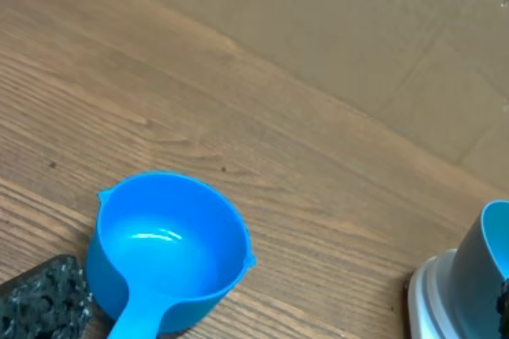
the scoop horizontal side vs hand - Left
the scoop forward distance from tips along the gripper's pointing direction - 141 millimetres
